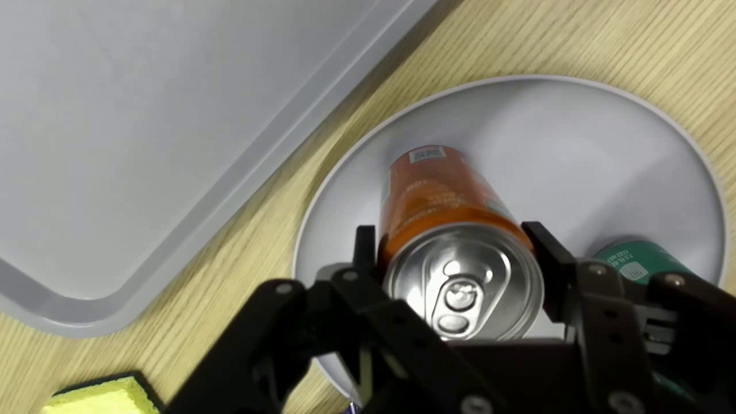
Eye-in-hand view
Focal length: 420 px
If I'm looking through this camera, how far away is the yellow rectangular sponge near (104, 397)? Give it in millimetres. 296 millimeters
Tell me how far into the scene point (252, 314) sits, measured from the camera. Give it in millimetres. 105 millimeters
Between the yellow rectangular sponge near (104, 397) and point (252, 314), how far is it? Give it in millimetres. 272 millimeters
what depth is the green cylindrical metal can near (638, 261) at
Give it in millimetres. 237 millimeters
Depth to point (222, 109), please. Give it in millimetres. 233 millimeters
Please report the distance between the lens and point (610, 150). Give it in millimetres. 238 millimeters
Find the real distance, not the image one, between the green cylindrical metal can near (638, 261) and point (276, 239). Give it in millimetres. 214 millimeters
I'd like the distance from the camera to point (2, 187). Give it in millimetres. 252 millimeters
